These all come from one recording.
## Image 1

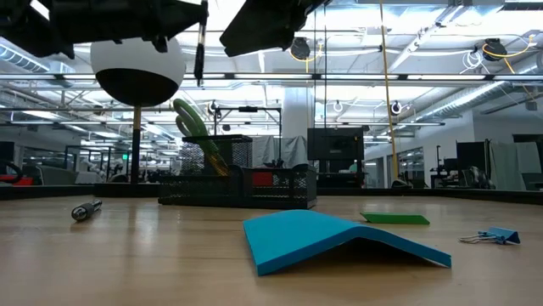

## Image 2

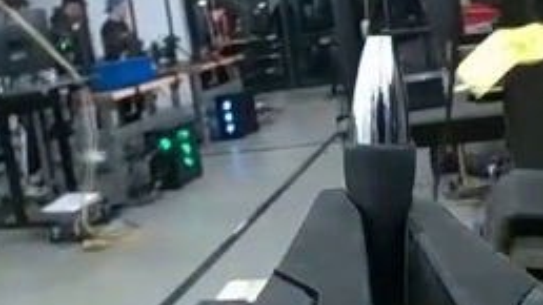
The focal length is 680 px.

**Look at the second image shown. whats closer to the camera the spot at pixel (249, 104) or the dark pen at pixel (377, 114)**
dark pen at pixel (377, 114)

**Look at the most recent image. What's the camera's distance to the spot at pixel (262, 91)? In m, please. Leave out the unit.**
5.88

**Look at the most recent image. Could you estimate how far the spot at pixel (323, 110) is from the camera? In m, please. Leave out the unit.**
6.47

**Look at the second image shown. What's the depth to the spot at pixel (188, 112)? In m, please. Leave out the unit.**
5.52

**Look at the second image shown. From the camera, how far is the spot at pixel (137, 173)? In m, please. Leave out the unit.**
5.02

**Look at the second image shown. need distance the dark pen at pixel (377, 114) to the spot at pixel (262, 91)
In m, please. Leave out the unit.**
5.80

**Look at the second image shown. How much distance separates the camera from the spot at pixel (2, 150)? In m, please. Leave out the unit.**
4.41

